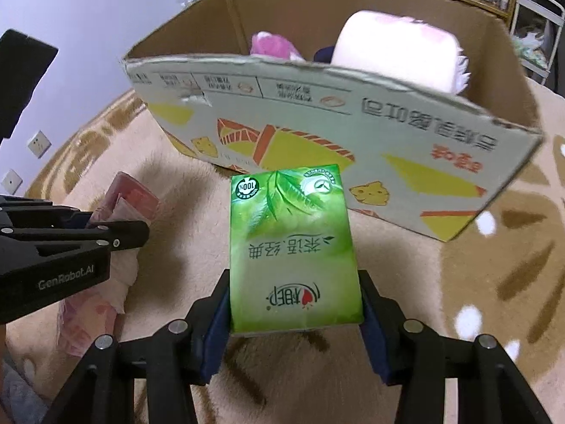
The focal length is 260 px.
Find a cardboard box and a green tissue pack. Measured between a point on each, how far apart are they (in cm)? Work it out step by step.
Cardboard box: at (423, 158), depth ~ 10.3 cm
Green tissue pack: at (292, 259), depth ~ 10.0 cm
Difference across the image ~ 6.9 cm
Depth difference = 10.3 - 10.0 = 0.3 cm
Total distance = sqrt(difference across the image**2 + depth difference**2) = sqrt(6.9**2 + 0.3**2) = 6.9 cm
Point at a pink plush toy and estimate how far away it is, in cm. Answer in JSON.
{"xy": [264, 42], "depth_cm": 18.9}
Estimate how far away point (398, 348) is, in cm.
6.7
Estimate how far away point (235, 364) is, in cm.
13.7
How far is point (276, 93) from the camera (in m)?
0.107
